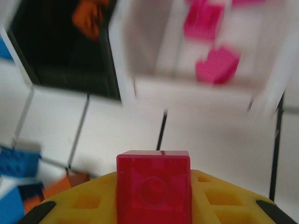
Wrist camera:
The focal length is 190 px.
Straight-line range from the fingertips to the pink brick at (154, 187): 0.024 m.
